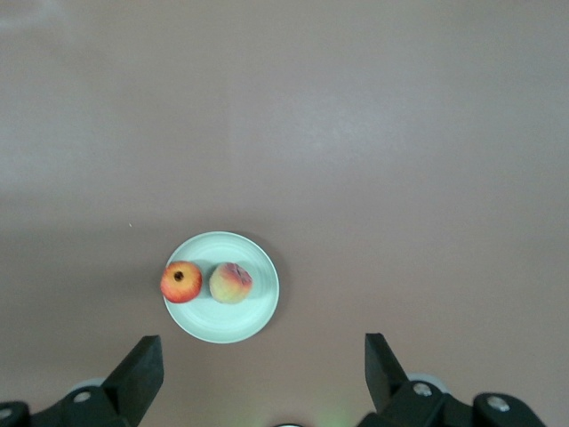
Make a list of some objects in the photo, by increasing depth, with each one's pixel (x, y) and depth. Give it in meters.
1. peach: [181, 280]; 0.615 m
2. peach: [228, 283]; 0.617 m
3. light green plate: [204, 318]; 0.687 m

